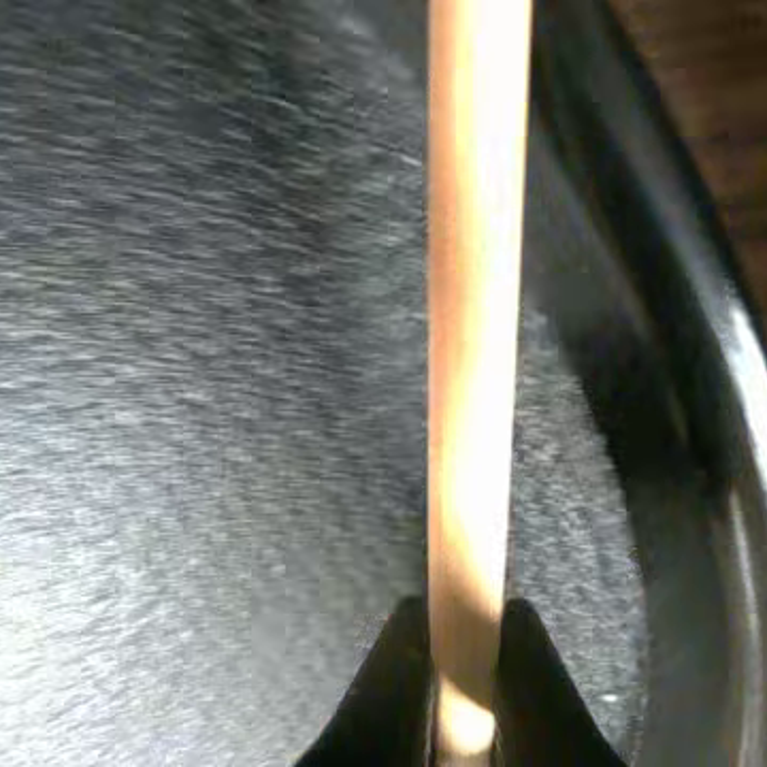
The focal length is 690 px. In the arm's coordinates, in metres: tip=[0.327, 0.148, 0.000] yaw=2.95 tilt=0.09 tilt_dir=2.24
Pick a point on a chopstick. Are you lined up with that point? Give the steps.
Chopstick: pixel (474, 320)
Where the gripper would land: (448, 635)
Gap right in the image: about 0.002 m
Gap up in the image: about 0.051 m
Image right, in the arm's axes = (cos(yaw), sin(yaw)) = (cos(2.95), sin(2.95)) = (-0.982, 0.190)
Image up, in the arm's axes = (-sin(yaw), cos(yaw)) = (-0.190, -0.982)
Move = gap right * image right + gap up * image up = 0.002 * (-0.982, 0.190) + 0.051 * (-0.190, -0.982) = (-0.012, -0.050) m
Goal = tip + move = (0.327, 0.148) + (-0.012, -0.050) = (0.315, 0.098) m
Length of the move = sqrt((-0.012)^2 + (-0.050)^2) = 0.051 m
Lined up (within 0.02 m)? 0.051 >= 0.02, so no
